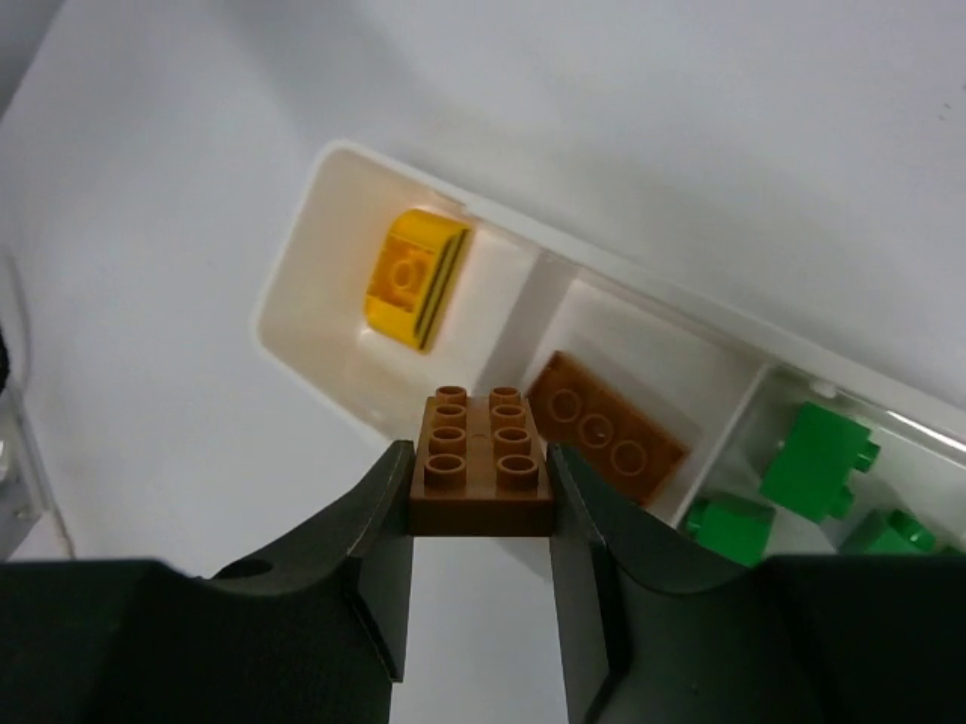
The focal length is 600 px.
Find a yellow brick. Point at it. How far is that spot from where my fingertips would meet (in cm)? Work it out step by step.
Where the fingertips would meet: at (482, 455), depth: about 14.9 cm
Yellow brick: at (409, 281), depth: about 26.7 cm
Forward = object depth - fingertip depth = 26.7 - 14.9 = 11.8 cm
Right of the fingertips: about -3.5 cm
Down from the fingertips: about -6.1 cm
Straight-line distance = sqrt(forward^2 + right^2 + down^2) = sqrt(11.8^2 + (-3.5)^2 + (-6.1)^2) = 13.7 cm
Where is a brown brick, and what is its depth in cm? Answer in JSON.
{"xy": [480, 459], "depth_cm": 14.2}
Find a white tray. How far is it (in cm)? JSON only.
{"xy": [304, 228], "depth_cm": 25.6}
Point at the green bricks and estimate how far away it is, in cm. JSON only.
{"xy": [815, 459], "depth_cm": 17.4}
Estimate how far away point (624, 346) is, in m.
0.24
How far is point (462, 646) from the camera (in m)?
0.27
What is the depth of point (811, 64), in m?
0.21
